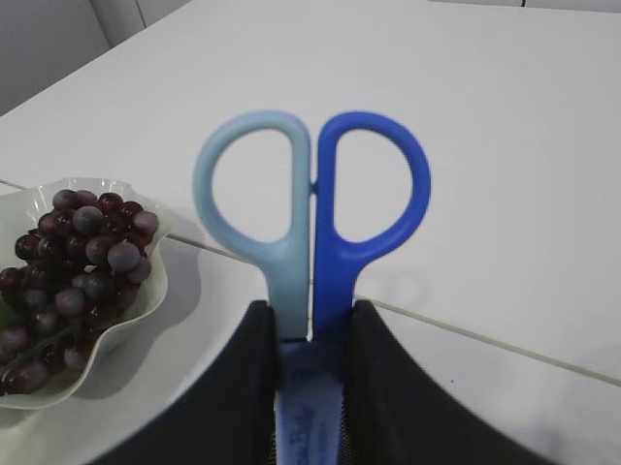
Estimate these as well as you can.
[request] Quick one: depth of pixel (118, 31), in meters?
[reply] approximately 1.169 meters
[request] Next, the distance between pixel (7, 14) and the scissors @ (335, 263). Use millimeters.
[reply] approximately 1117 millimeters
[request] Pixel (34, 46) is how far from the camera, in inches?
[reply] approximately 40.0 inches
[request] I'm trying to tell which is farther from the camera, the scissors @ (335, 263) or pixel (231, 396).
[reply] the scissors @ (335, 263)
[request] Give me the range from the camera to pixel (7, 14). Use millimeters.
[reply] approximately 948 millimeters
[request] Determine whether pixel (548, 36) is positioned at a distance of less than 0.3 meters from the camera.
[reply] nope
